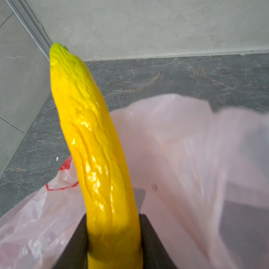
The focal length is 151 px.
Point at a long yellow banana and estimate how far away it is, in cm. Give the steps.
Location: (92, 144)
Opposite edges: (73, 161), (123, 150)
Size in pixels = sqrt((123 - 73)^2 + (161 - 150)^2) = 51 px
Physical size: about 2.6 cm
Distance = focal length * physical size / size in pixels = 151 * 2.6 / 51 = 7.7 cm
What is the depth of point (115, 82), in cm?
43.2
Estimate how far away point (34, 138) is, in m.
0.432
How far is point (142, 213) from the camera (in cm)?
21.9
